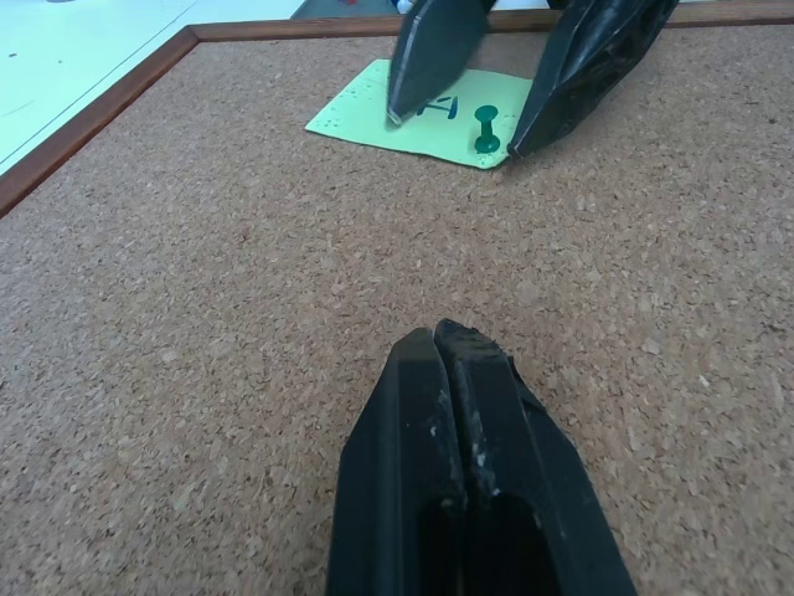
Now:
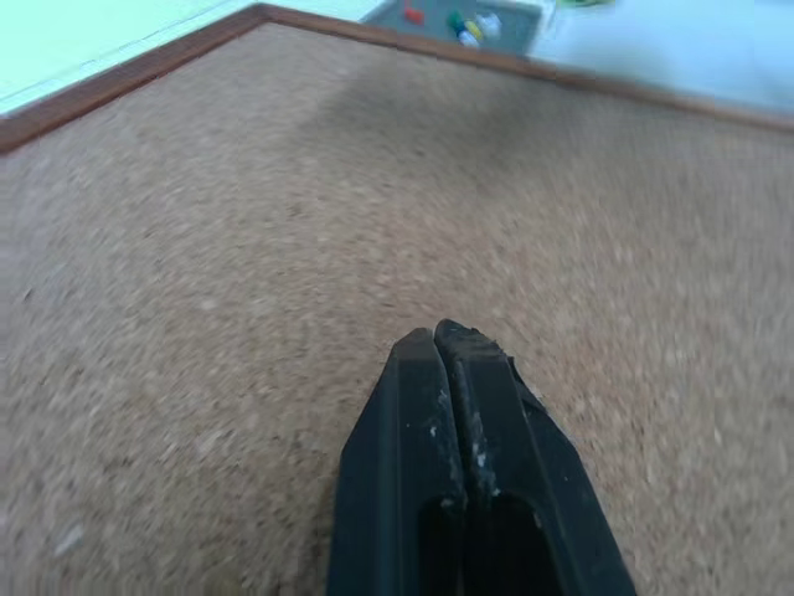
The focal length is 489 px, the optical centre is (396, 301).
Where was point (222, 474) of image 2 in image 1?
[199, 528]
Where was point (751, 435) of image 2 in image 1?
[741, 373]
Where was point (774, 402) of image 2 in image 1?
[763, 331]
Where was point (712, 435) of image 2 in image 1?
[698, 382]
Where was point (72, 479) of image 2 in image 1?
[60, 563]
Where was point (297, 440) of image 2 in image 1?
[268, 477]
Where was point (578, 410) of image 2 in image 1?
[550, 384]
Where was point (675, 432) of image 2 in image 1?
[657, 388]
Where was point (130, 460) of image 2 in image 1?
[112, 531]
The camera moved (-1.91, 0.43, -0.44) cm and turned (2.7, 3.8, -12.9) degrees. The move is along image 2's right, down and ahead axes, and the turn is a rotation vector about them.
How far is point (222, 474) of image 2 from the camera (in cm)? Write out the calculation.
Same point in image 1: (199, 528)
Lens distortion: small
Corrected for the turn = (199, 528) rotated by (-2.7, -3.8, 12.9) degrees = (104, 508)
Parallax in x = 104 - 222 = -118 px
Pixels from centre = 104 - 396 = -292 px
Depth = (focal length * move right - pixels from centre * move ahead) / parallax = (489 * (-1.91) - (-292) * (-0.44)) / (-118) = (-933.99 - 128.48) / (-118) = -1062.47 / (-118) = 9.0 cm
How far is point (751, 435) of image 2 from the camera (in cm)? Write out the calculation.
Same point in image 1: (741, 373)
Lens distortion: small
Corrected for the turn = (741, 373) rotated by (-2.7, -3.8, 12.9) degrees = (672, 463)
Parallax in x = 672 - 751 = -79 px
Pixels from centre = 672 - 396 = 276 px
Depth = (focal length * move right - pixels from centre * move ahead) / parallax = (489 * (-1.91) - 276 * (-0.44)) / (-79) = (-933.99 - (-121.44)) / (-79) = -812.55 / (-79) = 10.3 cm
